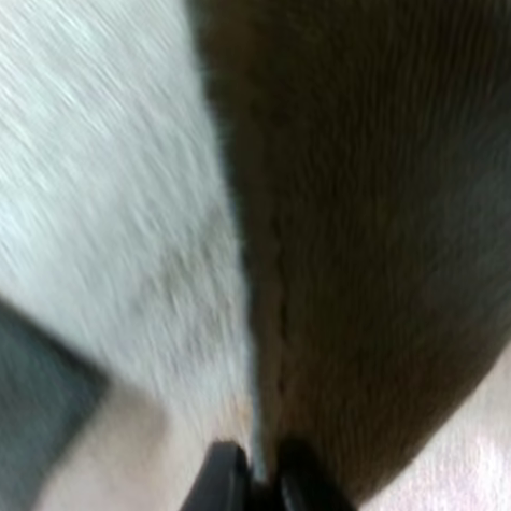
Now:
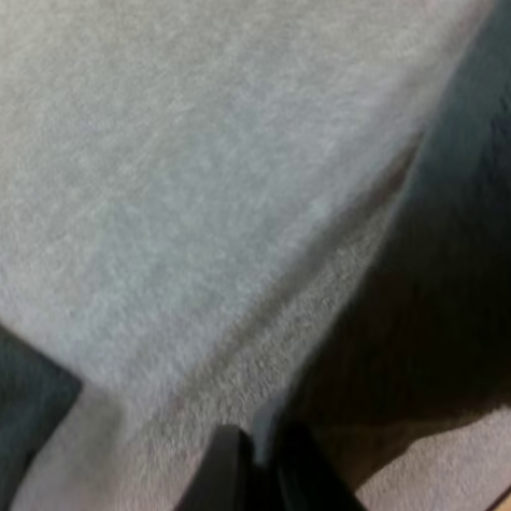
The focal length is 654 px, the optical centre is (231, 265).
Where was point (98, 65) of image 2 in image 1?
out of view
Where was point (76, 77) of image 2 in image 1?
out of view
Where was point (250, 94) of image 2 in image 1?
out of view
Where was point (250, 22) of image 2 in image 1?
out of view
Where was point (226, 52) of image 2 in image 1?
out of view
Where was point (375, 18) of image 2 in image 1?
out of view
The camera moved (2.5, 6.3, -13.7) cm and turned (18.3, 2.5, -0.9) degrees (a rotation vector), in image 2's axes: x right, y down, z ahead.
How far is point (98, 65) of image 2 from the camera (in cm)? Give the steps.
Same point in image 1: out of view, so can't triangulate
Depth by eye ≈ 39.0 cm
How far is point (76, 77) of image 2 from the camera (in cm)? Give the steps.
Same point in image 1: out of view, so can't triangulate
Depth by eye ≈ 39.4 cm
